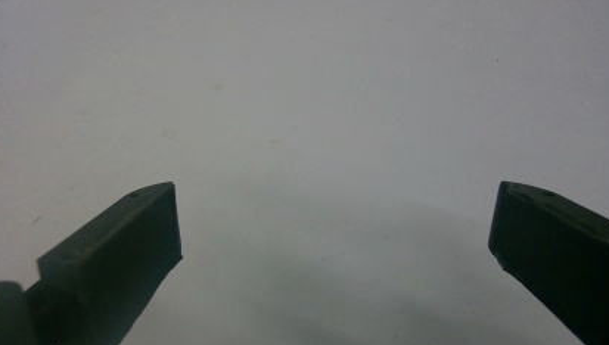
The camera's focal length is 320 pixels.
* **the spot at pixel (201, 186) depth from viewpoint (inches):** 6.1
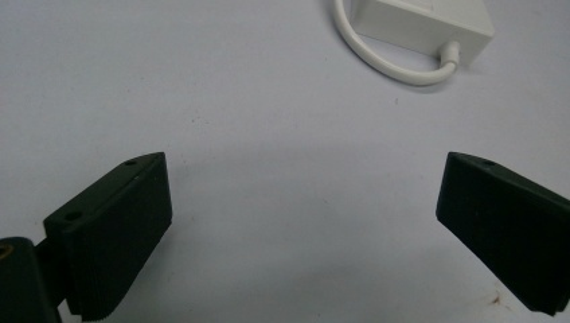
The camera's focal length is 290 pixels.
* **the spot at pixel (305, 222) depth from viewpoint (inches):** 4.5
